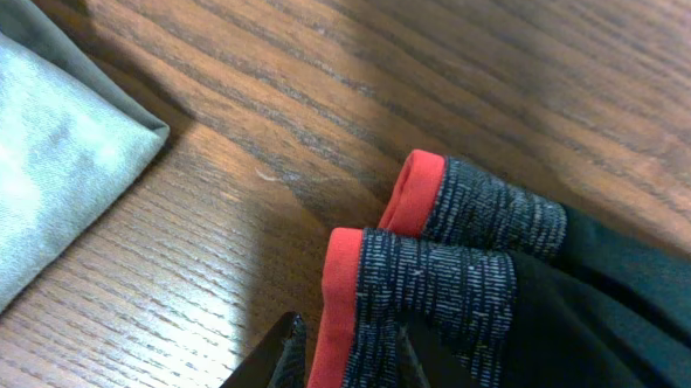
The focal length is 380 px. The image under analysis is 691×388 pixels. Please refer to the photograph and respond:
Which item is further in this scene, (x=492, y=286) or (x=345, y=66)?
(x=345, y=66)

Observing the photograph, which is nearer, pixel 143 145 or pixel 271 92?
pixel 143 145

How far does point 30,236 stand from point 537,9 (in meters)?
0.165

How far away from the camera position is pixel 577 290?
10.6 cm

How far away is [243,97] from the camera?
12.0 centimetres

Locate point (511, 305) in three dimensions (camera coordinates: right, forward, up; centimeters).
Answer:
(4.3, 9.7, -2.9)

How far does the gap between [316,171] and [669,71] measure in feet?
0.417

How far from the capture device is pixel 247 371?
6.4cm

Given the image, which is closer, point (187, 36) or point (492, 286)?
point (492, 286)

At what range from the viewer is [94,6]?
11.8cm

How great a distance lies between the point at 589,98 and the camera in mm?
129

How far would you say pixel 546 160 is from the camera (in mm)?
126

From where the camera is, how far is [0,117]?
3.31 inches

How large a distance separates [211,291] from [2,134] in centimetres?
6.4

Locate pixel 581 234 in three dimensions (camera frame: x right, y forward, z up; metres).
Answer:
(0.069, 0.110, -0.012)

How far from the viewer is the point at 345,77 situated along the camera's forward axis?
123mm

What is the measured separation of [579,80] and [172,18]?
0.447ft

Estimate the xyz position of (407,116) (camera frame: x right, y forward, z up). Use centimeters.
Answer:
(2.0, 12.3, 2.5)

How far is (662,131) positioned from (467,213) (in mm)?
85

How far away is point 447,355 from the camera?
0.226 feet

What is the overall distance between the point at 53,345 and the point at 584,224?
16.1 centimetres
